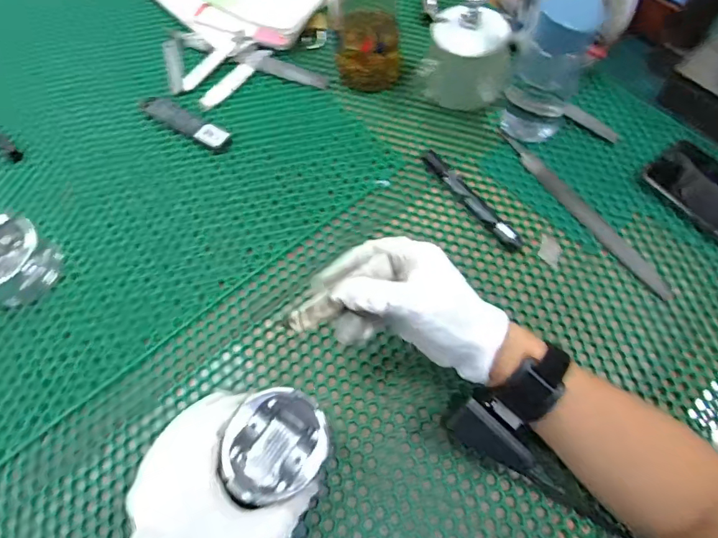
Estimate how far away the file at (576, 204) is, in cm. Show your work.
Edges: (501, 133), (673, 299)
Actual span ≈ 25.1 cm
Span in the image = √((673 - 501)² + (299 - 133)²) = 239 px
Focal length ≈ 460 px
Depth = focal length × actual span / span in the image = 460 × 25.1 / 239 = 48.3 cm
